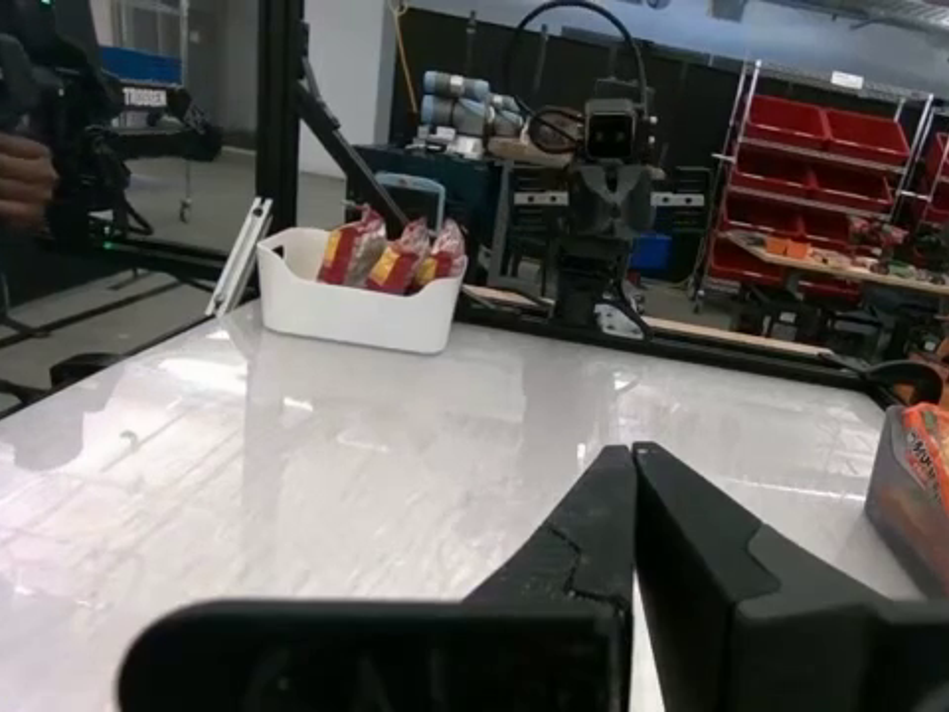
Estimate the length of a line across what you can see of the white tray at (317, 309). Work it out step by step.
Actual size ≈ 18.3 cm
Edge pixels: (259, 275), (454, 305)
Size in the image = sqrt((454 - 259)^2 + (305 - 275)^2) = 197 px
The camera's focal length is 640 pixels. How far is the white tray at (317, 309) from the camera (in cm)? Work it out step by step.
Distance from the camera = focal length * actual size / size in the image = 640 * 18.3 / 197 = 59.5 cm
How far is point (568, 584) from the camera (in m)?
0.060
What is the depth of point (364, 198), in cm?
70.5
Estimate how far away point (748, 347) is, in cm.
81.7
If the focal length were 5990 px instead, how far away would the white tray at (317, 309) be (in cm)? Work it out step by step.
Distance from the camera = focal length * actual size / size in the image = 5990 * 18.3 / 197 = 556.4 cm
